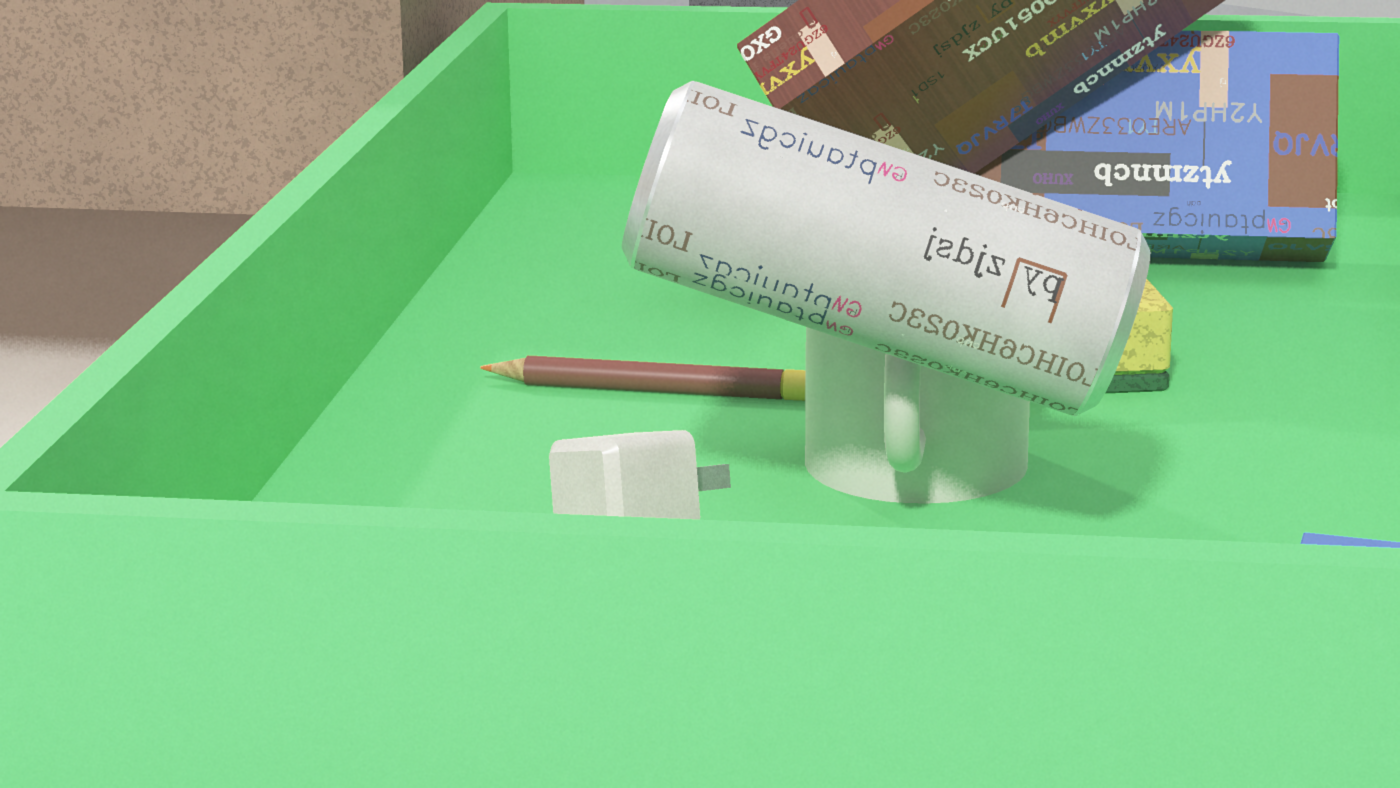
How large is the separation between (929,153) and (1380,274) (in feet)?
0.59

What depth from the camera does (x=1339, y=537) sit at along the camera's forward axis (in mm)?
679

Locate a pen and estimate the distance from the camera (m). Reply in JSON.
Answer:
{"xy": [655, 377], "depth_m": 0.886}

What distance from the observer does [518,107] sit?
3.817 ft

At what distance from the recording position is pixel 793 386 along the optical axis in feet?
2.88

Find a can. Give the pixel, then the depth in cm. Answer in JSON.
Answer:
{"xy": [886, 249], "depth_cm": 69.9}

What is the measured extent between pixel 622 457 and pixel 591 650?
0.09m

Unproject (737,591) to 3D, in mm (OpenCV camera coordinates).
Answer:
(8, 43, 581)

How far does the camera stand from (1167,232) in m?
1.00

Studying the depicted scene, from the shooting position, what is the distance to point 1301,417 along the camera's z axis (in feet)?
2.83

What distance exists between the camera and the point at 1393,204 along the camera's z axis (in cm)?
111.1

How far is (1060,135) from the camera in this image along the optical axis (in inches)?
39.96

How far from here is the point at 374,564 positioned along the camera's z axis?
59.0 centimetres

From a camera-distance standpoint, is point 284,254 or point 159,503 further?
point 284,254

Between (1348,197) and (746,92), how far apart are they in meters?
0.26

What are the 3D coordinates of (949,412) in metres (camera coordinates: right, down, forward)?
(0.073, 0.005, 0.786)

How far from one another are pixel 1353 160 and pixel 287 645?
656mm

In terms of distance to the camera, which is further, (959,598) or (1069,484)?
(1069,484)

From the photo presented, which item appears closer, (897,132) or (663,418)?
(663,418)
